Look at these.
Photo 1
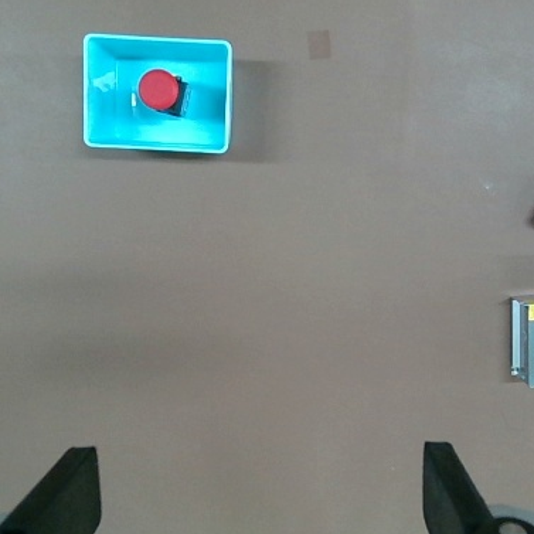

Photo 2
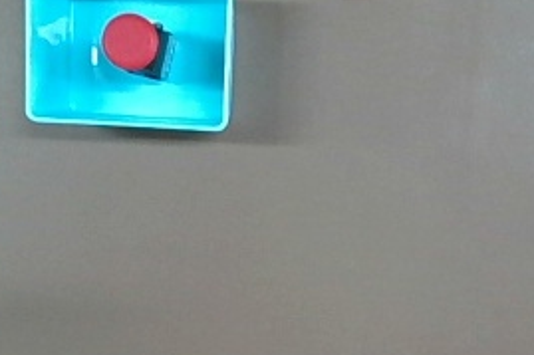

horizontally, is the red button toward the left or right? Left
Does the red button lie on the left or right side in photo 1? Left
